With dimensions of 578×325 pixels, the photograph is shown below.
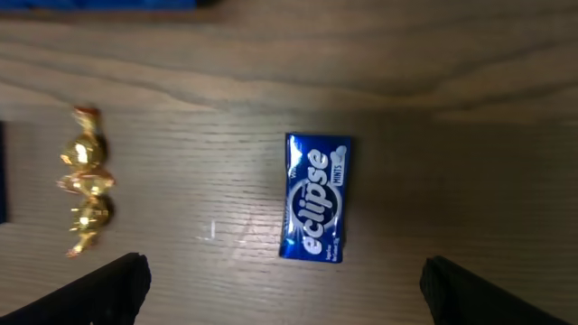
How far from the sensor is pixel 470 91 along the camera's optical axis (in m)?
0.182

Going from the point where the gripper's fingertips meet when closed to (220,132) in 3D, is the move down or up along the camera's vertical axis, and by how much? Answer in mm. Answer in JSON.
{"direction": "up", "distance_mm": 53}

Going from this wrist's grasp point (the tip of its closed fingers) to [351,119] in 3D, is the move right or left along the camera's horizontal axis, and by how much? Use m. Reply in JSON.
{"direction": "right", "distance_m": 0.041}

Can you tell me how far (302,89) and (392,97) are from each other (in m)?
0.057

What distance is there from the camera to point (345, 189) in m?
0.173

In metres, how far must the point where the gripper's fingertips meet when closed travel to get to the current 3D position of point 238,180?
0.107

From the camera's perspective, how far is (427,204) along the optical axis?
0.191 metres

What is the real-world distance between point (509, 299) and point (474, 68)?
157mm

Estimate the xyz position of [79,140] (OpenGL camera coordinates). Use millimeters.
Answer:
(-139, 17, -196)

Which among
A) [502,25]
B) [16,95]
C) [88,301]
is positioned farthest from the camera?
[16,95]

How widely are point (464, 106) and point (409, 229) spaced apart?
0.085 metres

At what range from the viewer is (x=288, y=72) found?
0.190m

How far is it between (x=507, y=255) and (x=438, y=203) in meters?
0.055

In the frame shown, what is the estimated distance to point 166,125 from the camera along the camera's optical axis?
20.0 centimetres

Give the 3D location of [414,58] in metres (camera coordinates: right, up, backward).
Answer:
(0.080, 0.067, -0.183)

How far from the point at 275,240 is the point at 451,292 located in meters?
0.128

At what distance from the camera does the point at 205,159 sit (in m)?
0.200

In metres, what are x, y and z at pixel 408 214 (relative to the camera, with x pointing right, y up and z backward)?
(0.079, -0.032, -0.192)

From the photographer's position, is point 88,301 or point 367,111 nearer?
point 88,301

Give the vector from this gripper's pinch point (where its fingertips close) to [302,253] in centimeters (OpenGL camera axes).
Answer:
(0.9, -2.2, -7.8)

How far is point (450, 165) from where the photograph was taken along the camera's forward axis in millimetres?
187

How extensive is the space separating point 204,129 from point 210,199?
0.155ft

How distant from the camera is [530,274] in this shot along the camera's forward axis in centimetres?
18.9

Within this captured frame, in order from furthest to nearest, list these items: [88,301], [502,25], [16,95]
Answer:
[16,95], [502,25], [88,301]

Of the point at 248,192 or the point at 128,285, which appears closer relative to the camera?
the point at 128,285

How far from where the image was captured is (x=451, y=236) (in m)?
0.191

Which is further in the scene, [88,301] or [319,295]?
[319,295]
